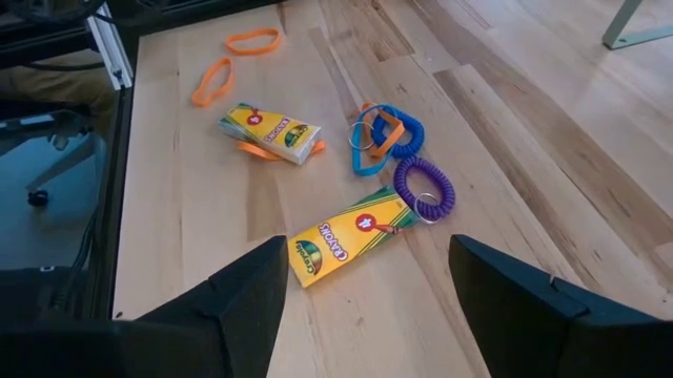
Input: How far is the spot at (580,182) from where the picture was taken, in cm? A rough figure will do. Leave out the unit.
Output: 27
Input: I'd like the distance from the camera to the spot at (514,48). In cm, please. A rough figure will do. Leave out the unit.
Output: 37
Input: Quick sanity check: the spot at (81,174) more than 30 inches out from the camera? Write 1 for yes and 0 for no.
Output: 1
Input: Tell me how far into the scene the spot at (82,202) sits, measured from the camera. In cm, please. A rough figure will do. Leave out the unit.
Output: 133
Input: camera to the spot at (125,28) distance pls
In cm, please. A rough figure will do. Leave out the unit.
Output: 43
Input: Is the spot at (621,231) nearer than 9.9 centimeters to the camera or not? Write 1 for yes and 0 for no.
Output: 0
